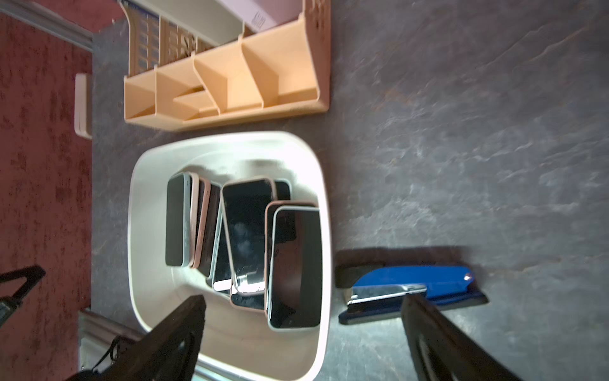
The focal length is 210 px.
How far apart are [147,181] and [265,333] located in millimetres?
321

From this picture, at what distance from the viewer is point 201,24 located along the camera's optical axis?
0.827 ft

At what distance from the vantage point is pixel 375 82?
0.28m

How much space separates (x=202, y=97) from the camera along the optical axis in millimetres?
338

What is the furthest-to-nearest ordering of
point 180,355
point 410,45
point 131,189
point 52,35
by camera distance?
1. point 52,35
2. point 131,189
3. point 410,45
4. point 180,355

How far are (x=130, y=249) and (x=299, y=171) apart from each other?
1.077 feet

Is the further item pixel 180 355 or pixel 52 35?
pixel 52 35

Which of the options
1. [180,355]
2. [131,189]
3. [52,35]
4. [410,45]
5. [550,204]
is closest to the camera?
[180,355]

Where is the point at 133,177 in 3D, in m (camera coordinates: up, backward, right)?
(0.015, -0.373, -0.293)

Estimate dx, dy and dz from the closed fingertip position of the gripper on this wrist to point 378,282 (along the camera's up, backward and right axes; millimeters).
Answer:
(-54, -155, 91)

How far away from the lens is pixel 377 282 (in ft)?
0.82

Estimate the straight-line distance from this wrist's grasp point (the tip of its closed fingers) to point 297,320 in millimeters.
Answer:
228

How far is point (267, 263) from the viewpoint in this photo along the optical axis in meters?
0.30

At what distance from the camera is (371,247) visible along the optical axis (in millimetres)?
279

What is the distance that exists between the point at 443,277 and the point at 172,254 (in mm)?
407

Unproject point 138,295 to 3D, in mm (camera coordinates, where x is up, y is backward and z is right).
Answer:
(-176, -371, -282)

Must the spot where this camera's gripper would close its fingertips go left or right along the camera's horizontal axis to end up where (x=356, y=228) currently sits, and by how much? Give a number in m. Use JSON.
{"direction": "right", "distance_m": 0.075}

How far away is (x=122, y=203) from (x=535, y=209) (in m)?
0.74

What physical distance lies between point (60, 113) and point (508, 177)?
3.165 feet

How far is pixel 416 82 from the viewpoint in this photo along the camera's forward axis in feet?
0.85

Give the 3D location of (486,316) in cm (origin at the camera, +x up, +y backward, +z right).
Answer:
(-13.2, -23.1, 20.1)

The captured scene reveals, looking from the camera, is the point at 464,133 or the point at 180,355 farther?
the point at 464,133

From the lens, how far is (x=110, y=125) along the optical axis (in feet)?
1.81

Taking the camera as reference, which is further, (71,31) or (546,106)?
(71,31)

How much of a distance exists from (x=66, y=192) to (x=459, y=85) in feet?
2.98

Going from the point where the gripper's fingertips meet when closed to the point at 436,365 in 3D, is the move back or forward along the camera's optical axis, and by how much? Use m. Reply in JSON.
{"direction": "back", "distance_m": 0.020}

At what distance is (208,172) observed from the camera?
0.40 meters
